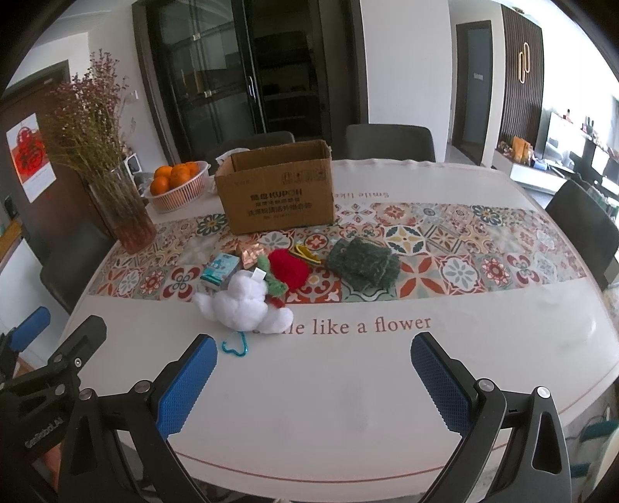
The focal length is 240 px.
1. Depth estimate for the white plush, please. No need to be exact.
Estimated at 32 cm.
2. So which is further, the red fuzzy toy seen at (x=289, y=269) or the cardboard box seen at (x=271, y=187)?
The cardboard box is further.
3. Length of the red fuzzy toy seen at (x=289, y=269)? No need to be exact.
8 cm or so.
